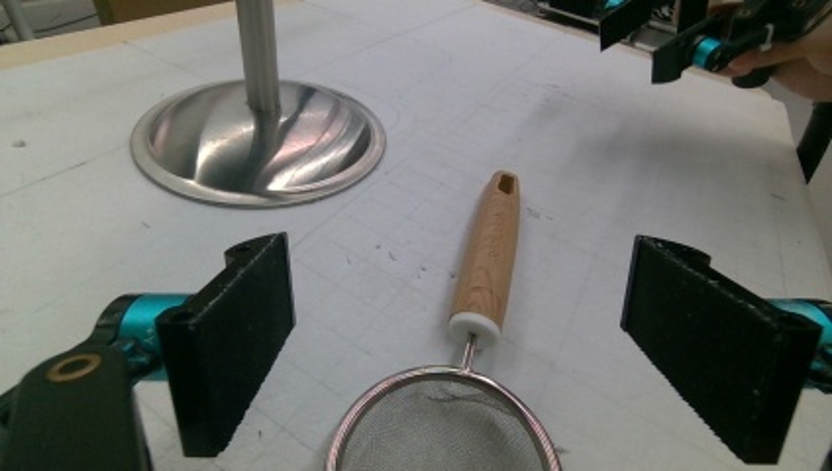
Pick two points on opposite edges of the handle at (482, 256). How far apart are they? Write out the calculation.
True span: about 2.2 cm
Opposite edges: (465, 253), (513, 263)
Span in pixels = sqrt((513 - 465)^2 + (263 - 253)^2) = 49 px
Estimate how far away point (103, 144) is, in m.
0.238
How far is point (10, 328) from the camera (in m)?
0.153
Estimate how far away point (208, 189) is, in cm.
21.9
